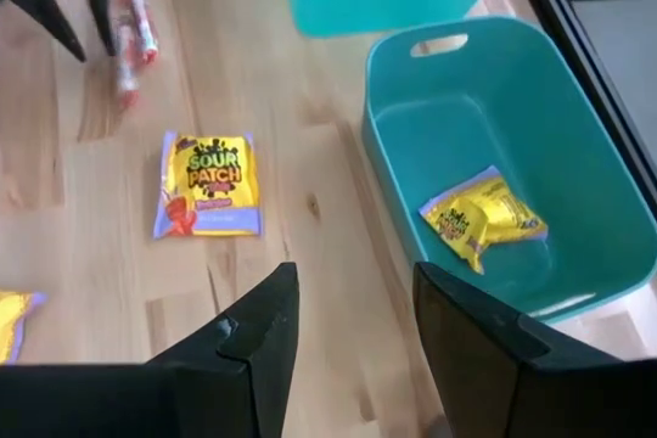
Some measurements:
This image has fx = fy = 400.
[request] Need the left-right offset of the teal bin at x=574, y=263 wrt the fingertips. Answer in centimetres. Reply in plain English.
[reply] In the left-right direction, the teal bin at x=574, y=263 is displaced from the claw by 16.8 centimetres right.
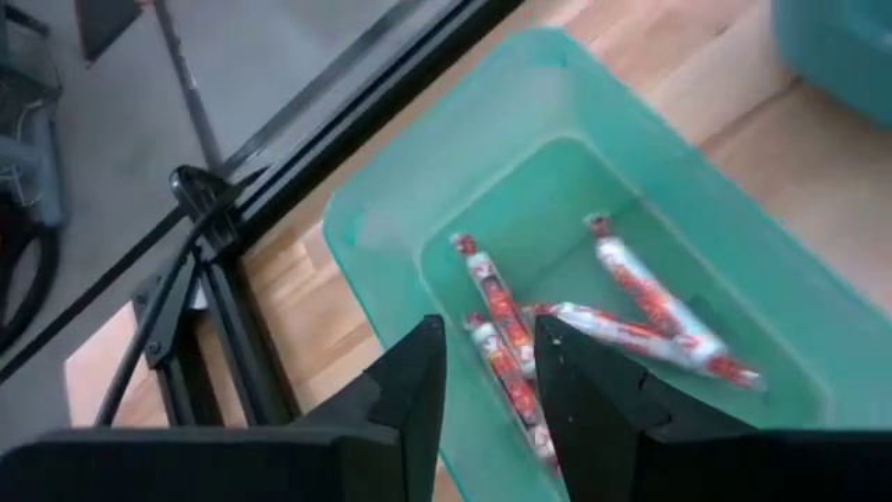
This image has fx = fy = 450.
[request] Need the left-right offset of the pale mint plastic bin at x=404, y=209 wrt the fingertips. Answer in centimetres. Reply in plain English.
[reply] In the left-right direction, the pale mint plastic bin at x=404, y=209 is displaced from the claw by 3.3 centimetres left.
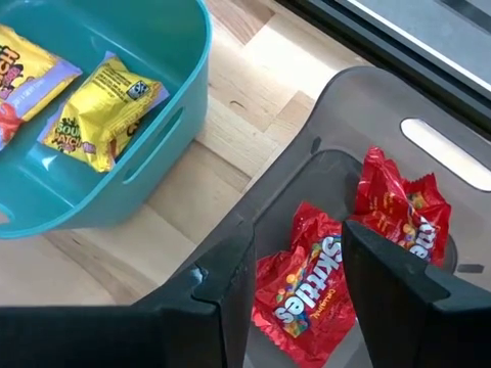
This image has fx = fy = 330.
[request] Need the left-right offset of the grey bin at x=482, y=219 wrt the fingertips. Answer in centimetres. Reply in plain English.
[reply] In the left-right direction, the grey bin at x=482, y=219 is displaced from the claw by 10.9 centimetres right.
